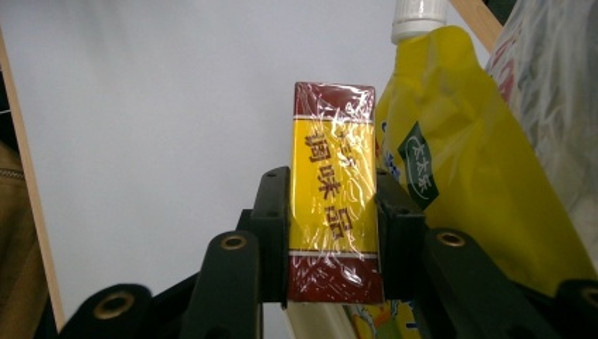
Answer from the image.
Using a camera-centered coordinate system with x right, y down, z forward, where is the yellow seasoning pouch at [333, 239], in mm? -> (10, 19, 83)
